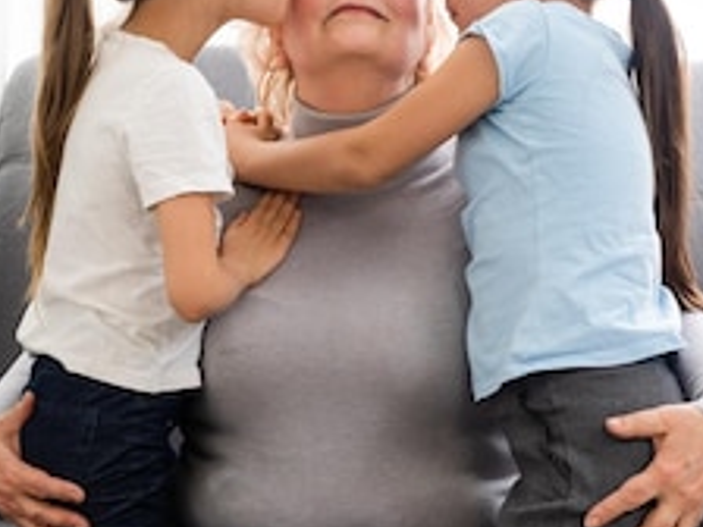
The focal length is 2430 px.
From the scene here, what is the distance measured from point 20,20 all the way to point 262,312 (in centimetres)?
80

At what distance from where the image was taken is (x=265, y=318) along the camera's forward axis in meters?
2.52

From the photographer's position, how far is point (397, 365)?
2.49 metres

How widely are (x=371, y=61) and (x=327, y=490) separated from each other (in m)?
0.47

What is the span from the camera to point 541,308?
7.82 feet

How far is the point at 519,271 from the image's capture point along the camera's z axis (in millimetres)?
2421

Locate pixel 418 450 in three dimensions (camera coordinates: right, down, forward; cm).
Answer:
(7, 19, 249)

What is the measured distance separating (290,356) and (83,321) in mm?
216

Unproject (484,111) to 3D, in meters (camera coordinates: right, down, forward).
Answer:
(0.13, -0.15, 2.47)

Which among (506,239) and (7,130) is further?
(7,130)

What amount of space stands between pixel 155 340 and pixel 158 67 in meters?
0.28

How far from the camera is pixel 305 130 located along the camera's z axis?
2648 millimetres

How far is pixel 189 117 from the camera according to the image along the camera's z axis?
2.40 metres

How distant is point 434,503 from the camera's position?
248 centimetres

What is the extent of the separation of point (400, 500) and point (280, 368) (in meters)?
0.18

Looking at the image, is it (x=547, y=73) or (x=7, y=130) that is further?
(x=7, y=130)

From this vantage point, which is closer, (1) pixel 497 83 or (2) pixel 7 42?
(1) pixel 497 83

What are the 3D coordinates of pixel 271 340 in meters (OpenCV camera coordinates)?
(-0.08, 0.08, 2.51)

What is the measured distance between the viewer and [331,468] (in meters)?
2.48

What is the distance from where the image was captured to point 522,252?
7.94ft

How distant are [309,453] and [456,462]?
0.50 feet
